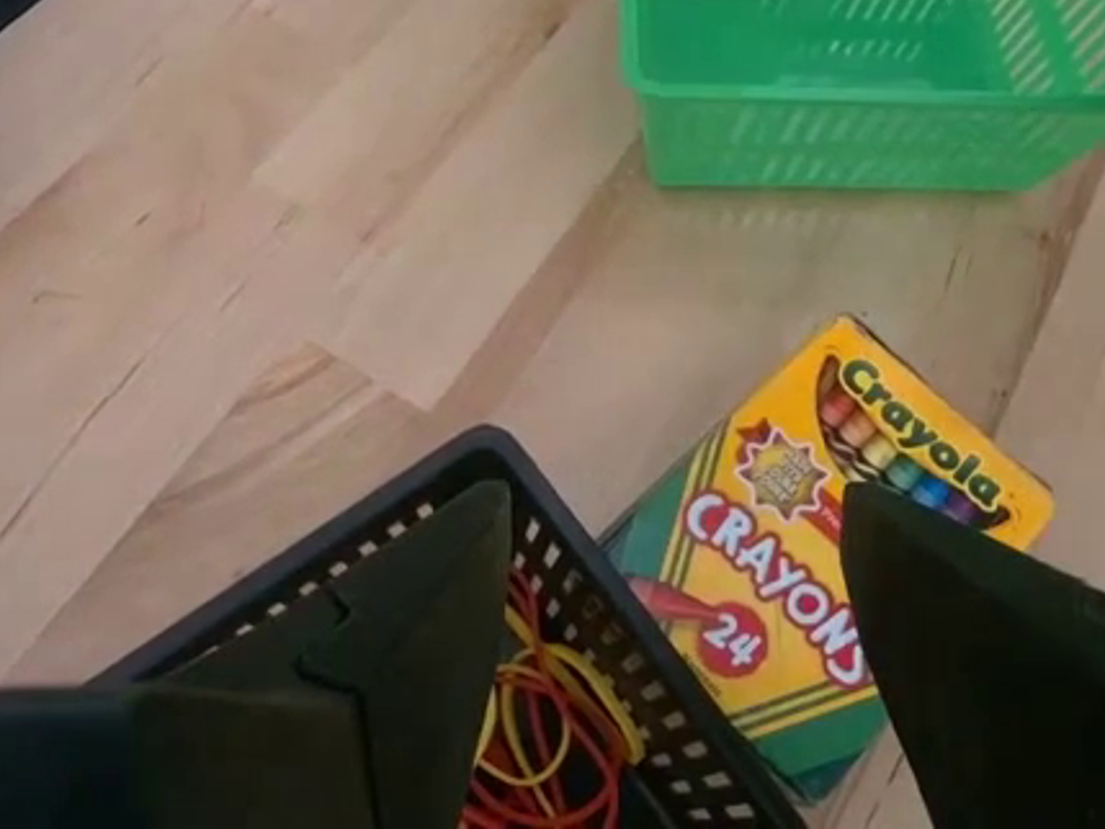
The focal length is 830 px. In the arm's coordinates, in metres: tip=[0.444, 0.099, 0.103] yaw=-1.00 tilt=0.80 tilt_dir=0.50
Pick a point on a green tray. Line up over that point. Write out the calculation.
Green tray: pixel (879, 45)
Where the gripper would land: (642, 600)
Offset right in the image ≈ 0.091 m
Offset up in the image ≈ 0.202 m
Image right, in the arm's axes = (cos(yaw), sin(yaw)) = (cos(-1.00), sin(-1.00)) = (0.540, -0.841)
Image up, in the arm's axes = (-sin(yaw), cos(yaw)) = (0.841, 0.540)
Move = offset right × image right + offset up × image up = 0.091 × (0.540, -0.841) + 0.202 × (0.841, 0.540) = (0.219, 0.033) m
Target = tip + move = (0.444, 0.099) + (0.219, 0.033) = (0.663, 0.132) m
Distance to move = √(0.219² + 0.033²) = 0.221 m
Lined up already (within 0.02 m)? 0.221 ≥ 0.02, so no
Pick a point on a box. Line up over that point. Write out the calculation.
Box: pixel (725, 541)
Where the gripper would land: (642, 600)
Offset right in the image ≈ 0.022 m
Offset up in the image ≈ 0.018 m
Image right, in the arm's axes = (cos(yaw), sin(yaw)) = (cos(-1.00), sin(-1.00)) = (0.540, -0.841)
Image up, in the arm's axes = (-sin(yaw), cos(yaw)) = (0.841, 0.540)
Move = offset right × image right + offset up × image up = 0.022 × (0.540, -0.841) + 0.018 × (0.841, 0.540) = (0.027, -0.009) m
Target = tip + move = (0.444, 0.099) + (0.027, -0.009) = (0.471, 0.090) m
Distance to move = √(0.027² + (-0.009)²) = 0.028 m
Lined up already (within 0.02 m)? 0.028 ≥ 0.02, so no
